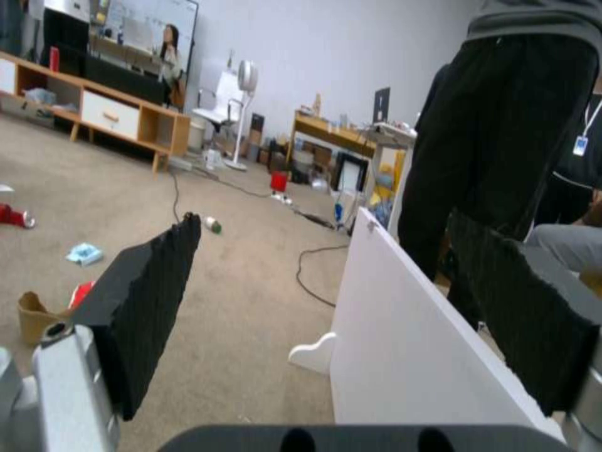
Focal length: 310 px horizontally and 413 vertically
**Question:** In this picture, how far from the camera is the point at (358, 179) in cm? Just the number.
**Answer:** 444

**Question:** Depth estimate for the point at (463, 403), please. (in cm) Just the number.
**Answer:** 35

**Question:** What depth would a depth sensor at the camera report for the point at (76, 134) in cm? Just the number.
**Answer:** 242

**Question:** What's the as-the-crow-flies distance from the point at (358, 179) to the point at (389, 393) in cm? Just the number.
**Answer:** 404

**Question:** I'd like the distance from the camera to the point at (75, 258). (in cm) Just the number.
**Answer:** 104

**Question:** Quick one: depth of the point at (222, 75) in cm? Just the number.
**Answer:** 434

